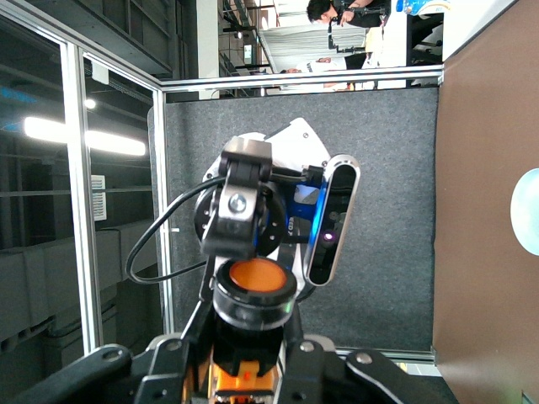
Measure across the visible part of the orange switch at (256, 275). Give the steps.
Physical span ~ 2.5 cm
Edges: (229, 275), (286, 275)
Apparent span = 286 - 229 = 57 px
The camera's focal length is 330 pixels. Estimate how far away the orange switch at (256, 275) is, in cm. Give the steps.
Distance from the camera = focal length * physical span / apparent span = 330 * 2.5 / 57 = 14.5 cm
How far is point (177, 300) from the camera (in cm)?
158.9
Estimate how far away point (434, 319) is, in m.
1.345
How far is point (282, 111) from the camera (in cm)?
146.1
